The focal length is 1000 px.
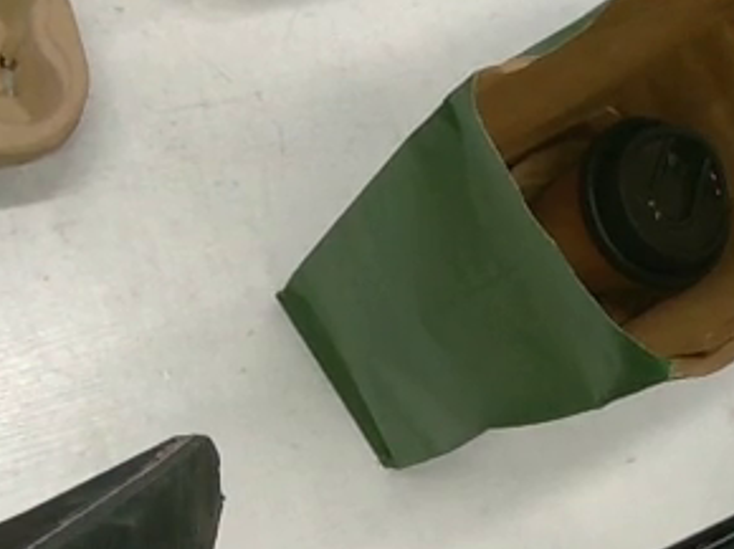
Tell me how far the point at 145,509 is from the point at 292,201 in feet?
1.415

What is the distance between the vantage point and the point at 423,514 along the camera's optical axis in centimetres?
52.5

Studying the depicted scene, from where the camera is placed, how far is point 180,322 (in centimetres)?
51.4

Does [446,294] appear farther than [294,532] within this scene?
No

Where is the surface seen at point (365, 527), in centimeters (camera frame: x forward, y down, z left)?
(51.4, 13.1, 0.1)

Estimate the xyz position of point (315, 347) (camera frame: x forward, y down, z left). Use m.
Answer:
(0.520, 0.038, 0.026)

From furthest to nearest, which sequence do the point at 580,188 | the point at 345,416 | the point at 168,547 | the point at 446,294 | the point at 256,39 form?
the point at 256,39 > the point at 345,416 > the point at 580,188 > the point at 446,294 > the point at 168,547

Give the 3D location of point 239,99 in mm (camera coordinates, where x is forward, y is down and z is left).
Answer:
(556, -92, 66)

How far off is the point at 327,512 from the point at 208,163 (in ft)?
0.627

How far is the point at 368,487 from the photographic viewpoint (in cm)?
52.0

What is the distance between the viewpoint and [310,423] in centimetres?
52.0

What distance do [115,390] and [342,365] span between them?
0.356 feet

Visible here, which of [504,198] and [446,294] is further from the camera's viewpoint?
[446,294]

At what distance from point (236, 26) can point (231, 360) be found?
184 millimetres

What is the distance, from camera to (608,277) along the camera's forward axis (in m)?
0.488

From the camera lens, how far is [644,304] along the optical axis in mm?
502

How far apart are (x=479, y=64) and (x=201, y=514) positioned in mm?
501

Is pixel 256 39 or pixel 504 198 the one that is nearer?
pixel 504 198

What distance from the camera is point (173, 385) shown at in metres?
0.504

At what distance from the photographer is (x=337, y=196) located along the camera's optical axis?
0.559 m

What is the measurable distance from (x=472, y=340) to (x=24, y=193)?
257 mm

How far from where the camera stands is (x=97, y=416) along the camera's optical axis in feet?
1.606

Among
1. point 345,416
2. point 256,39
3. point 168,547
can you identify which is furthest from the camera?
point 256,39
